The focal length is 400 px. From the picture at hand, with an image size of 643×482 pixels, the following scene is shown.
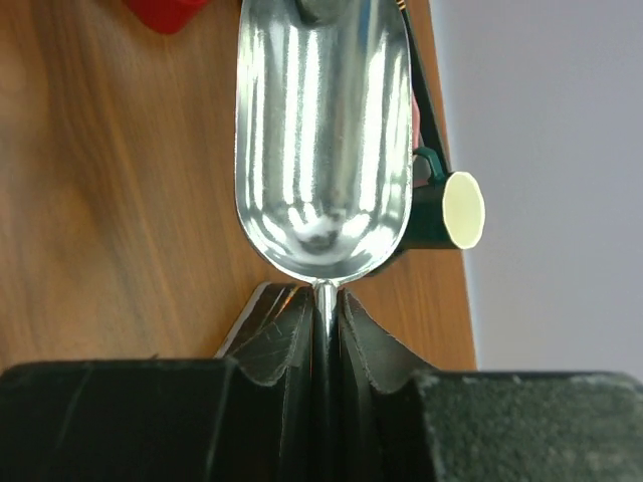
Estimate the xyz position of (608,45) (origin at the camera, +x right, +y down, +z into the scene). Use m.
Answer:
(0.323, -0.234, 0.453)

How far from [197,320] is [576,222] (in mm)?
478

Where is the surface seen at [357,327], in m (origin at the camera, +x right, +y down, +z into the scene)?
(0.007, 0.020, 0.100)

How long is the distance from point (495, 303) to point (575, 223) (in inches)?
6.66

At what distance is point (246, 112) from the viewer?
0.121 metres

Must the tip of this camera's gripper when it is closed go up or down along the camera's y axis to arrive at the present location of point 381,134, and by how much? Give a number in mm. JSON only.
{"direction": "up", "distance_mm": 54}

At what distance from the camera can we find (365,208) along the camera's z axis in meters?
0.123

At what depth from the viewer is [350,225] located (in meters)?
0.122

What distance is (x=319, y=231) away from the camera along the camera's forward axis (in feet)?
0.396

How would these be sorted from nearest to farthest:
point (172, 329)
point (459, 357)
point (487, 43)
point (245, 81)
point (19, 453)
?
point (19, 453)
point (245, 81)
point (172, 329)
point (487, 43)
point (459, 357)

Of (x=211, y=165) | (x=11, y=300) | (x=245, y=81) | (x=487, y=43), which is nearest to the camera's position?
(x=245, y=81)

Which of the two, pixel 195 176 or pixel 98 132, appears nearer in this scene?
pixel 98 132

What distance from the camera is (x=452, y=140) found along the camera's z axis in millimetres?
619

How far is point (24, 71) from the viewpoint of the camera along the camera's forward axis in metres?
0.263

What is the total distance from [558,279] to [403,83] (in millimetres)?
512

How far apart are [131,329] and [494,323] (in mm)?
526

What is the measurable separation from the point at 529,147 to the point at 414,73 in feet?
0.613

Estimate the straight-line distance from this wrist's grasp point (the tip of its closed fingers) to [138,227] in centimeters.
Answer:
22.1

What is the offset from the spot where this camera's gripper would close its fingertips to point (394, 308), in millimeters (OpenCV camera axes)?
(86, 62, 365)

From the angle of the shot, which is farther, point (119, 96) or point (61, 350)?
point (119, 96)

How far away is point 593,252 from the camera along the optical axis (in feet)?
1.650

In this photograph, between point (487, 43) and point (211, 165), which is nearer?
point (211, 165)

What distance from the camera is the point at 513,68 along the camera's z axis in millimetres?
533

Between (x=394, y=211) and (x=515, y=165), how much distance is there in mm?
503

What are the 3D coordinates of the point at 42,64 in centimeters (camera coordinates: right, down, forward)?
(-19.8, -12.6, 27.0)

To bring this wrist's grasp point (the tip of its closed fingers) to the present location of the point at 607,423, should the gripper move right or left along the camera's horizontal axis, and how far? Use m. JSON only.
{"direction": "right", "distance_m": 0.023}

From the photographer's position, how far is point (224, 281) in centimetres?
35.6
